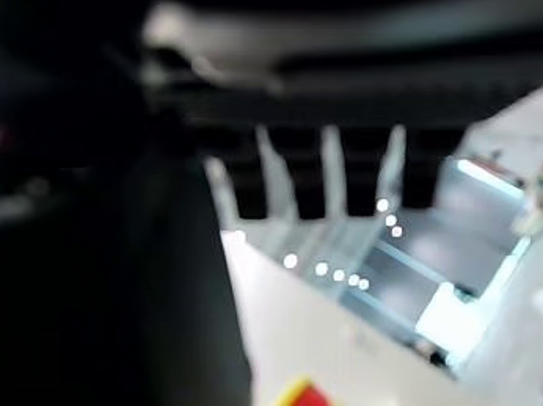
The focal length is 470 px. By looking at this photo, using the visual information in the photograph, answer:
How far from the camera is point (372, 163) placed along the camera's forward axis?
128 mm

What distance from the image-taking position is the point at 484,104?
6.7 centimetres

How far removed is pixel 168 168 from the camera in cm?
6.6

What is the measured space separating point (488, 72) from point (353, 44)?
18 mm

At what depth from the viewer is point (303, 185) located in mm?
131

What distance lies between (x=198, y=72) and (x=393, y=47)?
0.025 m

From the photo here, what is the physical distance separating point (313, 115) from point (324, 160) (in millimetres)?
49

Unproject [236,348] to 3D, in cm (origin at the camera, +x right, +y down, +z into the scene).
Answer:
(-0.6, 2.4, 7.8)

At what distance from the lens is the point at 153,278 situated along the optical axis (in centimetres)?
6.5

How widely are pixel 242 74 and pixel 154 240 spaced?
0.080ft

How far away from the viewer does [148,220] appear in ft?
0.211

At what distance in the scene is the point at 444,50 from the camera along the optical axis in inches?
2.17

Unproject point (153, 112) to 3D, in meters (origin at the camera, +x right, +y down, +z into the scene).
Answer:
(-0.015, -0.012, 0.066)

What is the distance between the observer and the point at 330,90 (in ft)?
0.213

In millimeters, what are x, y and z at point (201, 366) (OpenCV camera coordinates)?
(-10, 24, 71)

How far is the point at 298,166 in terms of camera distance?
0.124m

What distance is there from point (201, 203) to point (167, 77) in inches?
0.69

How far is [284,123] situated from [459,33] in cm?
3.2
